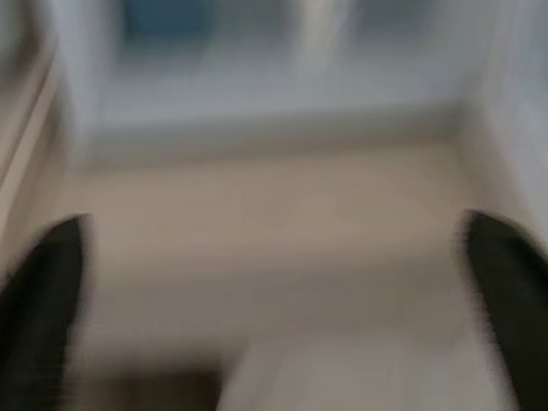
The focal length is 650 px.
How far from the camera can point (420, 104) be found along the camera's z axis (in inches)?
23.40

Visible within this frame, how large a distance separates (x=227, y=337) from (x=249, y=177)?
0.432 ft

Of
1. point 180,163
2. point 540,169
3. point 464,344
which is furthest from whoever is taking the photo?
point 464,344

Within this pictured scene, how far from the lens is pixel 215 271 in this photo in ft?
1.552

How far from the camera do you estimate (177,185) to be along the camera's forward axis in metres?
0.534

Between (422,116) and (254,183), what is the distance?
0.176 meters

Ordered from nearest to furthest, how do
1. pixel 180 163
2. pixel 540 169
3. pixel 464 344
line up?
pixel 540 169 → pixel 180 163 → pixel 464 344

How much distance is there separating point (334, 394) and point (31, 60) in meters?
0.513

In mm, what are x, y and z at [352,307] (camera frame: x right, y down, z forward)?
(61, 80, 514)

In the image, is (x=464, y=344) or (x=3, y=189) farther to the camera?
(x=464, y=344)

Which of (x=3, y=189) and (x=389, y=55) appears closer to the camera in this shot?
(x=3, y=189)

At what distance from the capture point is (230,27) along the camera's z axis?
2.174 ft

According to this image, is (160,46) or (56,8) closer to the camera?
(56,8)

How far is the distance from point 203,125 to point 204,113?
1.1 centimetres

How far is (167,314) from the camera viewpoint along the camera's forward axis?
495 millimetres

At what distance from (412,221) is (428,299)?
69 millimetres

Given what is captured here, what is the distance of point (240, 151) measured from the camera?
0.575 meters

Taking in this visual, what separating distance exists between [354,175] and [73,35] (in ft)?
0.821

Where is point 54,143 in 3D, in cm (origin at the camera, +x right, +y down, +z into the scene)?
(-19.9, -5.7, 59.0)

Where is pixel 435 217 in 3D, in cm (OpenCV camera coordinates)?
(12.1, 0.9, 50.3)

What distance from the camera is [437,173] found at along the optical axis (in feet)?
1.804

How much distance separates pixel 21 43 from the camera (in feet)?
2.505

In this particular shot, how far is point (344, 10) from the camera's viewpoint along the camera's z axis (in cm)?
59.8
